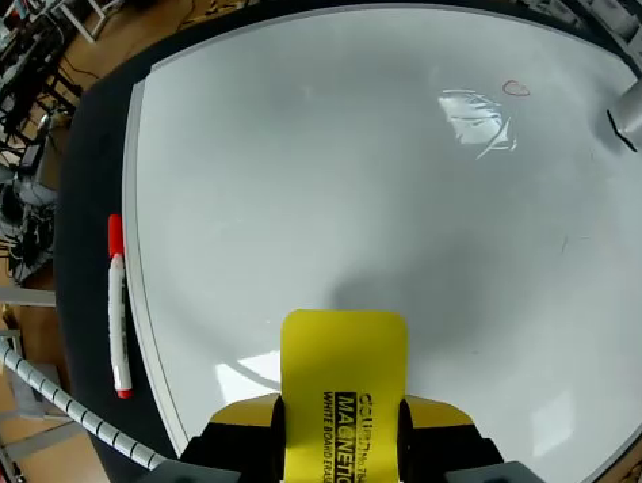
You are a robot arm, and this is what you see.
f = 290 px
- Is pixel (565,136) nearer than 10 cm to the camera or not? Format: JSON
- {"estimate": false}
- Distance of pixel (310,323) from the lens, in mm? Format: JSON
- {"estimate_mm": 98}
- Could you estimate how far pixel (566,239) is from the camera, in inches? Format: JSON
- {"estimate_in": 6.8}
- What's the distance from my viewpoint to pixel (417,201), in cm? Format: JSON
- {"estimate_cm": 18.7}
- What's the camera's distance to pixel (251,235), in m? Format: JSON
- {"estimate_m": 0.189}
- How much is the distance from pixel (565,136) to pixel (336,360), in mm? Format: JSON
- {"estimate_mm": 301}
